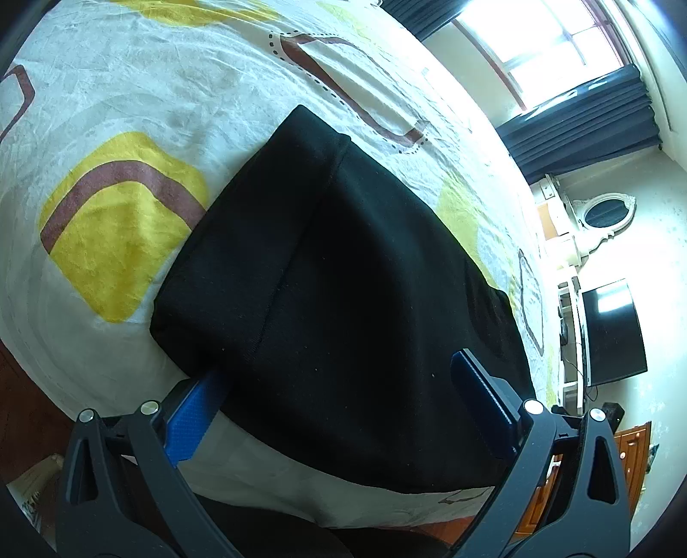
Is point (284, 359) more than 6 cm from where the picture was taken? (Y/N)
Y.

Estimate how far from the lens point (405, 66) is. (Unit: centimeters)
43.1

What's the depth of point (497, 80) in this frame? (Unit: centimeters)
183.6

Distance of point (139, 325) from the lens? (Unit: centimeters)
7.8

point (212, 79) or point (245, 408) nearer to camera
point (245, 408)

